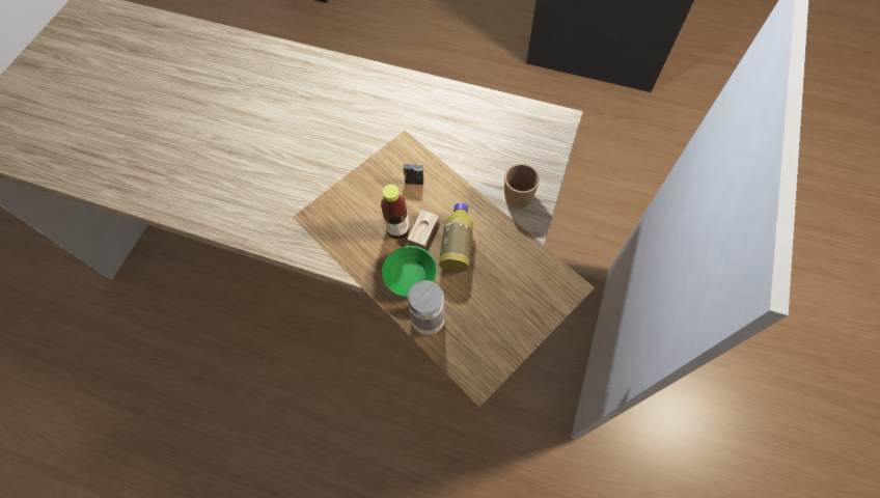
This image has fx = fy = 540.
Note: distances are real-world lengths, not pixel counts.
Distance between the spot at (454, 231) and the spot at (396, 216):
12 cm
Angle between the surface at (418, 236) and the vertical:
89 deg
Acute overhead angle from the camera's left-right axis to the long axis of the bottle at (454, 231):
83 deg
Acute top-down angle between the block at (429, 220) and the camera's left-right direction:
67 deg
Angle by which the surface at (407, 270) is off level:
0 deg
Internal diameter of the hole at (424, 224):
2 cm
